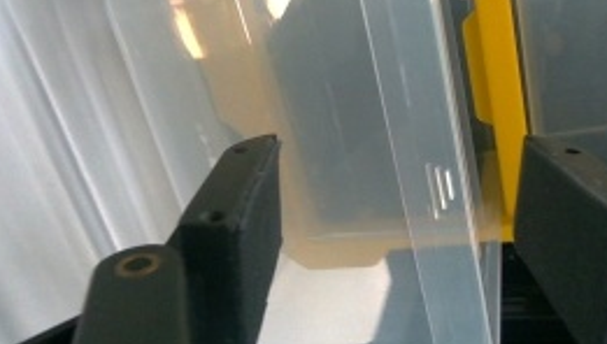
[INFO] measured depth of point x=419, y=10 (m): 0.090
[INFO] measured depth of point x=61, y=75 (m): 0.147
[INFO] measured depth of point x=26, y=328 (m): 0.131
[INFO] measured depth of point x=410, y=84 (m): 0.096
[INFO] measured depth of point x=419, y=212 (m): 0.106
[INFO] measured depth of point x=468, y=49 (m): 0.177
